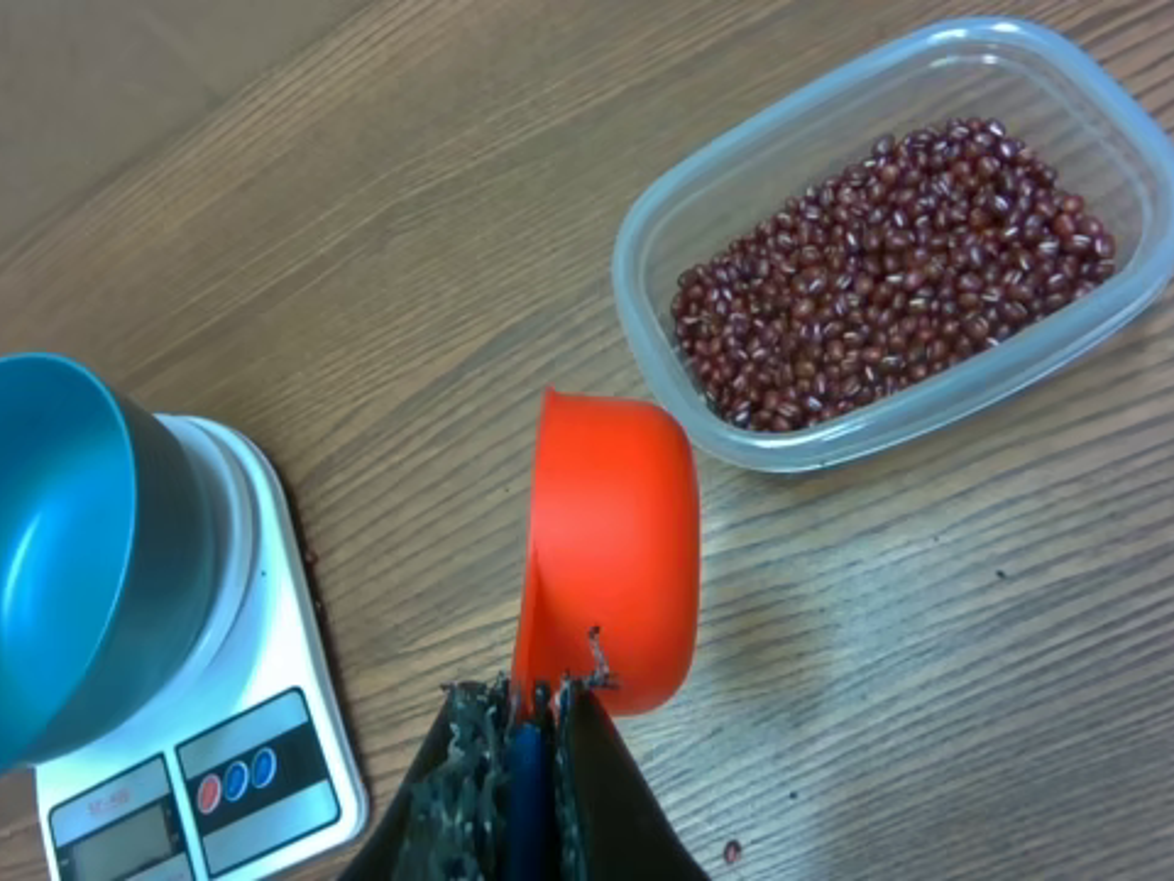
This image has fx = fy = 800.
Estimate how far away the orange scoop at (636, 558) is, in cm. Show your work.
Real size ≈ 2.8 cm
Edges: (530, 547), (698, 565)
Size in pixels = √((698 − 530)² + (565 − 547)²) = 169 px
Depth = focal length × real size ÷ size in pixels = 800 × 2.8 ÷ 169 = 13.3 cm
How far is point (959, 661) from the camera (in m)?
0.263
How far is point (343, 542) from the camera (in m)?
0.364
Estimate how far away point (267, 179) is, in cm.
46.0
